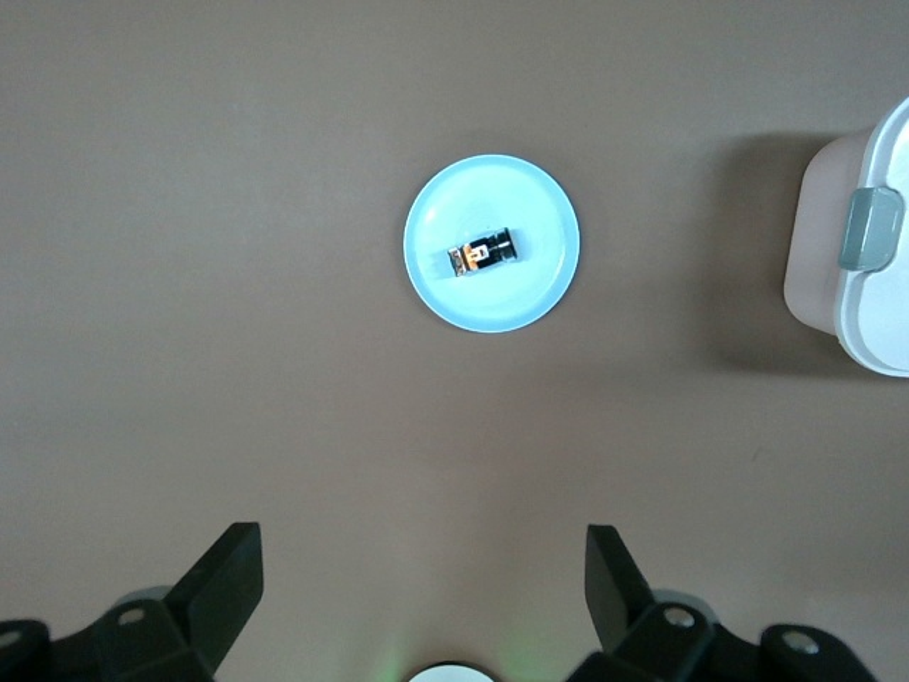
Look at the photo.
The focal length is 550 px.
shallower of the box at pixel (867,242) and the round blue plate at pixel (533,291) - the box
the orange switch at pixel (483,256) depth from viewpoint - 565 millimetres
the round blue plate at pixel (533,291) - width - 185 millimetres
estimated 3D distance, the orange switch at pixel (483,256) to the box at pixel (867,242) - 327 millimetres
